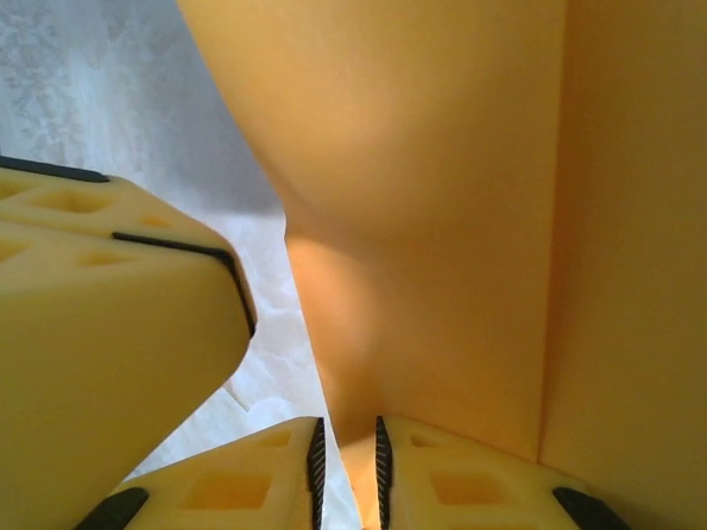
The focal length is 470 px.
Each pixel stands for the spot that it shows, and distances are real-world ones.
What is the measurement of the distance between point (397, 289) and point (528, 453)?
0.032 m

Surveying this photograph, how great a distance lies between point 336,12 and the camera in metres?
0.073

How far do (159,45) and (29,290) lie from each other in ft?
0.364

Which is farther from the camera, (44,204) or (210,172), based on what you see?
(210,172)

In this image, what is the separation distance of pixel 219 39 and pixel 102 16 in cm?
8.7

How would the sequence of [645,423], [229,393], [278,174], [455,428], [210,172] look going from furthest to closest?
[229,393], [210,172], [278,174], [455,428], [645,423]

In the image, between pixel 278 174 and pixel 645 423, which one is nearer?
pixel 645 423

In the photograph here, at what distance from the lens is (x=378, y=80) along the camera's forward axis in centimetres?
7.0

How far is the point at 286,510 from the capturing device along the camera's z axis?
0.059m

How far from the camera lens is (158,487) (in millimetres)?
64

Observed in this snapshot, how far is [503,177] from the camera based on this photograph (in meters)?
0.059

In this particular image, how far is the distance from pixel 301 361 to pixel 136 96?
10.8cm

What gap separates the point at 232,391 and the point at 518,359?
121mm

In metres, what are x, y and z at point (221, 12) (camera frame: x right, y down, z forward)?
(-0.028, -0.054, 0.099)

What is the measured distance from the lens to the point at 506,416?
7.0cm

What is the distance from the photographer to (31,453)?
1.82 inches

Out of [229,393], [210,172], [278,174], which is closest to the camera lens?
[278,174]

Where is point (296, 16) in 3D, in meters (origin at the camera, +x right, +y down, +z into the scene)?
(-0.010, -0.043, 0.080)

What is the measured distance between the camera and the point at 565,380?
0.061 meters

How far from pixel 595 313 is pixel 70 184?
8.0 centimetres

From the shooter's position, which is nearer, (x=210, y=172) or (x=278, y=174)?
(x=278, y=174)

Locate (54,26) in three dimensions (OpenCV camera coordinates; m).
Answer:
(-0.138, -0.110, 0.212)

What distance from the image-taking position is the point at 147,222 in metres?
0.069
